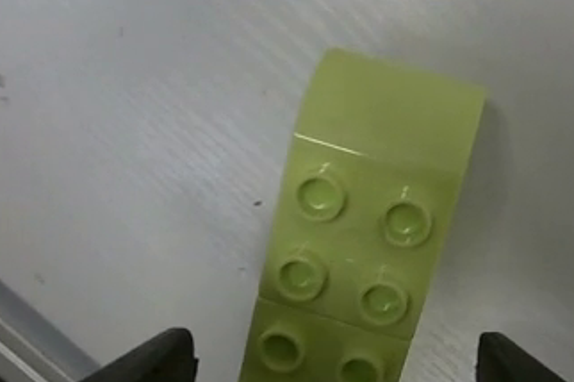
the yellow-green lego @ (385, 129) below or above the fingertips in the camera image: Above.
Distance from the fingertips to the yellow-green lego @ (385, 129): 5.0 cm.
